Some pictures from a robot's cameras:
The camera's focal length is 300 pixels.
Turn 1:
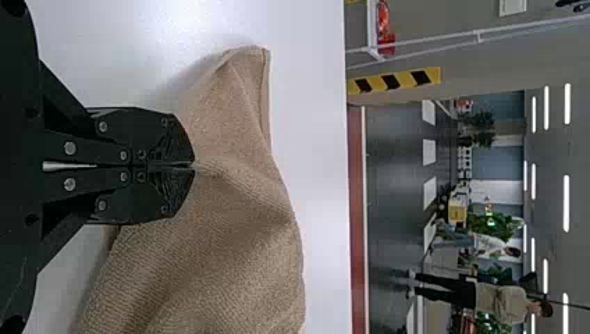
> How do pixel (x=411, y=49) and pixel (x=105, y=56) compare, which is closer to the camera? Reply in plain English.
Closer: pixel (x=105, y=56)
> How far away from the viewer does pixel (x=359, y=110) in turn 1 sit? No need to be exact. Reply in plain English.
Looks like 10 ft.
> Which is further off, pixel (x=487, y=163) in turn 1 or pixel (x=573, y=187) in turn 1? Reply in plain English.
I think pixel (x=487, y=163) in turn 1.
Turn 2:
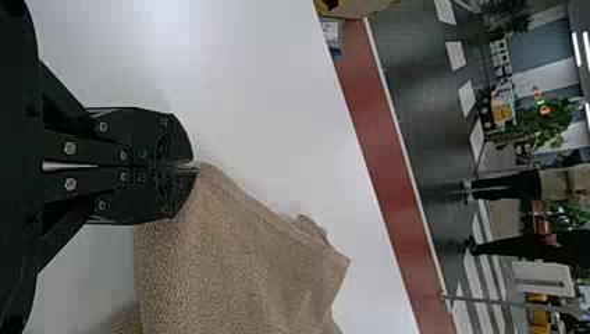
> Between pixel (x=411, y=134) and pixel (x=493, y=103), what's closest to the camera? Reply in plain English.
The closer one is pixel (x=411, y=134).
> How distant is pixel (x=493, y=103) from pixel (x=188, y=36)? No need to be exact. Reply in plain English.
They're about 28 ft apart.
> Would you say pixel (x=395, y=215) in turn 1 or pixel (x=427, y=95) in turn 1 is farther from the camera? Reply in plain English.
Pixel (x=395, y=215) in turn 1 is further.
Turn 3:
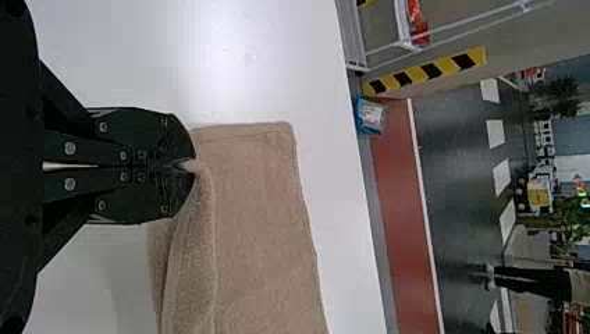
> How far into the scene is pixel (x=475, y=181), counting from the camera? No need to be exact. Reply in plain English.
About 15 ft.
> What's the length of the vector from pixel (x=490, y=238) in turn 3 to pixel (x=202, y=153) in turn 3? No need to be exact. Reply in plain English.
Approximately 19 ft.
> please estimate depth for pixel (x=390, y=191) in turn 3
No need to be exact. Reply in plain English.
8 ft from the camera.
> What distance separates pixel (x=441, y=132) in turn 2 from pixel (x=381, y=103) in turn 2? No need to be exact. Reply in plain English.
My estimate is 7 ft.
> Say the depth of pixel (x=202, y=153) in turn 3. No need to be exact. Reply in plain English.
1 ft from the camera.
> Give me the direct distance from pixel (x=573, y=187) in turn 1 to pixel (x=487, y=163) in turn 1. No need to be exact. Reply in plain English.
Best guess: 25 ft.
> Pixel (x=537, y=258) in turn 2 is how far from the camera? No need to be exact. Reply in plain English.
Roughly 12 ft.
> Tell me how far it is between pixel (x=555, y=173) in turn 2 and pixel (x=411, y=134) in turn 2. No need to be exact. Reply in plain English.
Looks like 7 ft.
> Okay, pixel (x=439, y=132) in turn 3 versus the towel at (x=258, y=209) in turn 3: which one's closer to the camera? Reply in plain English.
That would be the towel at (x=258, y=209) in turn 3.
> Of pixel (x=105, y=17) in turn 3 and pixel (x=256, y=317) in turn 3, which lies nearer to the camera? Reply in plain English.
Pretty sure it's pixel (x=105, y=17) in turn 3.
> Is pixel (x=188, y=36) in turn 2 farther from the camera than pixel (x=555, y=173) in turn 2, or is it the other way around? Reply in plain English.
Farther: pixel (x=555, y=173) in turn 2
